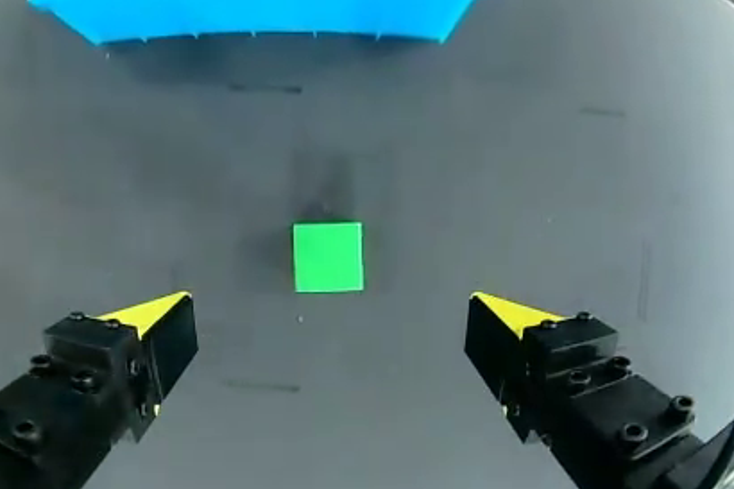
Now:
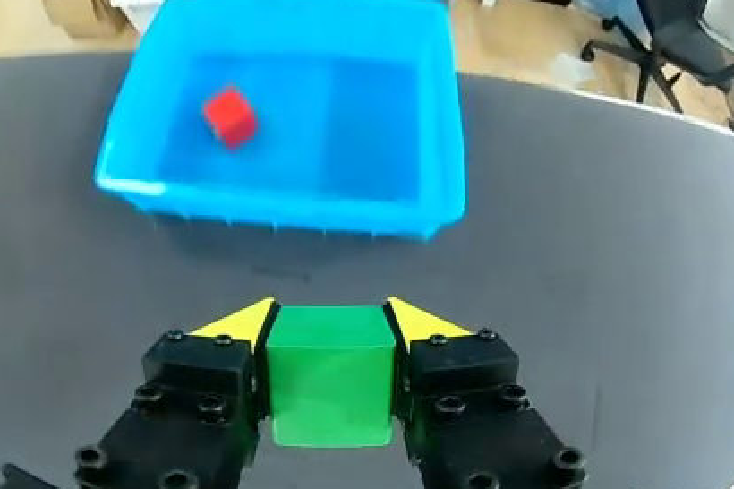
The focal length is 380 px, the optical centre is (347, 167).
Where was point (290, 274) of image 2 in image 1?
[276, 88]
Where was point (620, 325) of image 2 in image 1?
[660, 173]
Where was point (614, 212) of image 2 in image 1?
[643, 47]
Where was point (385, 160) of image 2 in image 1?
out of view
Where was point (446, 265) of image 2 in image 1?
[467, 75]
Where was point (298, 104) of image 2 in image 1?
out of view
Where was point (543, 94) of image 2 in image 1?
out of view
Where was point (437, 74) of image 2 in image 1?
out of view
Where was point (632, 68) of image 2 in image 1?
out of view
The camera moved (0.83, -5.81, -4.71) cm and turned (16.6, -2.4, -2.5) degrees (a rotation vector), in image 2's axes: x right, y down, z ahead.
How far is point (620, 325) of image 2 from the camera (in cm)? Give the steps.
In image 1: (660, 173)
Lens distortion: too large to triangulate
Depth by eye ≈ 23.1 cm
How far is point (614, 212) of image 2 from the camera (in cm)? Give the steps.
In image 1: (643, 47)
Lens distortion: too large to triangulate
Depth by eye ≈ 27.1 cm
